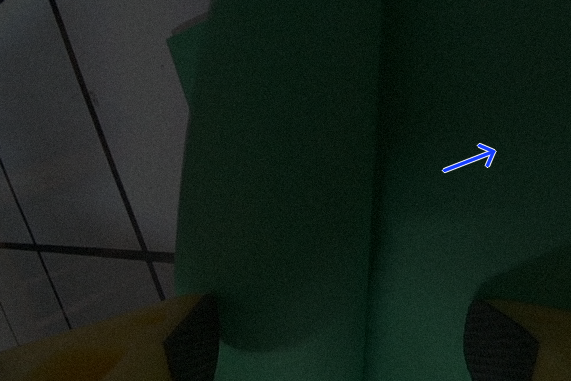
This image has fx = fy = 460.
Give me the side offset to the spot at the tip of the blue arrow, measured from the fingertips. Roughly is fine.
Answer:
1 inch right, roughly.
